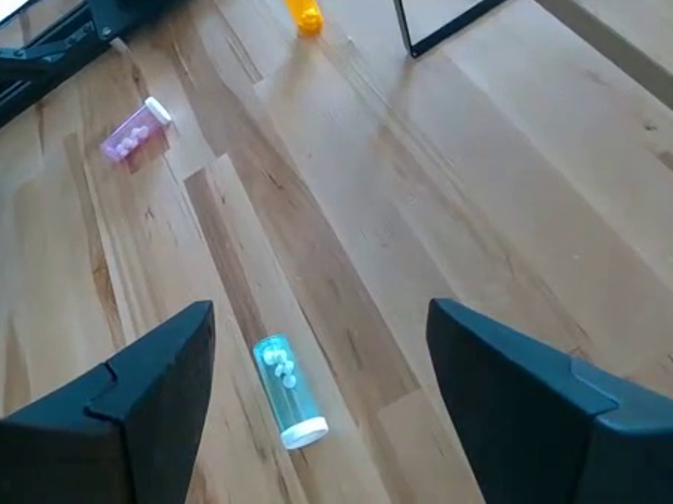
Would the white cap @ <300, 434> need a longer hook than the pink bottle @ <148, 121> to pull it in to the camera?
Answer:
No
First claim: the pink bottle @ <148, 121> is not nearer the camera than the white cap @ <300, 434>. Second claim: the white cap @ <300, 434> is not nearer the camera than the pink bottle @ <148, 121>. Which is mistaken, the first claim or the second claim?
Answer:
The second claim
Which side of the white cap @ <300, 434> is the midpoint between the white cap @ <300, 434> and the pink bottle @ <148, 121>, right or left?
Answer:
Left
